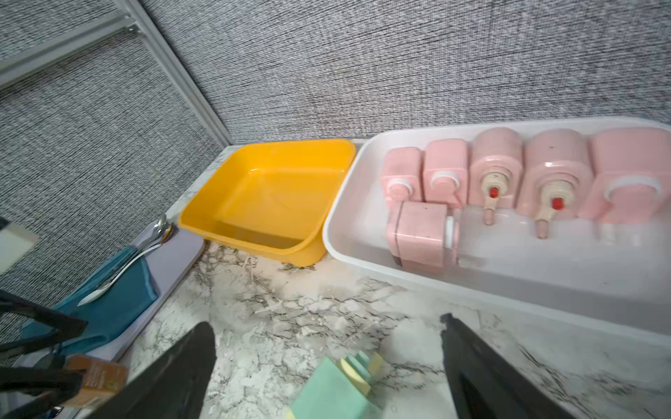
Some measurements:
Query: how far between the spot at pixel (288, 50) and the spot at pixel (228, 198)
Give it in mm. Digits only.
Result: 361
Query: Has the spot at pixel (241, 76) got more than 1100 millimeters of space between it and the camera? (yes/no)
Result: no
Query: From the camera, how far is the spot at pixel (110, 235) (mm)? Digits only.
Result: 651
